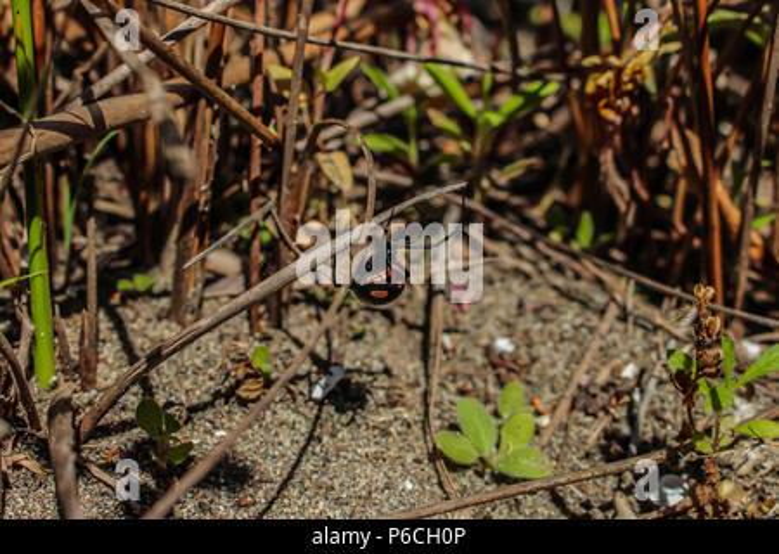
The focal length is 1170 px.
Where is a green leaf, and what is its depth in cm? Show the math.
Pixel: (527, 99)
Opposite edges: (501, 113), (556, 83)
Span in the image = √((556 - 501)² + (113 - 83)²) = 63 px
True span ≈ 1.1 cm
Depth = focal length · true span / span in the image = 1170 · 1.1 / 63 = 20.4 cm
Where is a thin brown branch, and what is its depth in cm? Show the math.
Pixel: (225, 315)
Opposite edges: (80, 426), (464, 184)
Span in the image = √((464 - 80)² + (426 - 184)²) = 454 px
True span ≈ 6.3 cm
Depth = focal length · true span / span in the image = 1170 · 6.3 / 454 = 16.2 cm
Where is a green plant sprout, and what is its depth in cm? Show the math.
Pixel: (482, 118)
Opposite edges: (426, 163), (554, 82)
Span in the image = √((554 - 426)² + (163 - 82)²) = 151 px
True span ≈ 2.7 cm
Depth = focal length · true span / span in the image = 1170 · 2.7 / 151 = 20.9 cm
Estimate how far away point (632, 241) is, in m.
0.217
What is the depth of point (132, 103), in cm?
17.4
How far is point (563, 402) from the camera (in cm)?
19.7
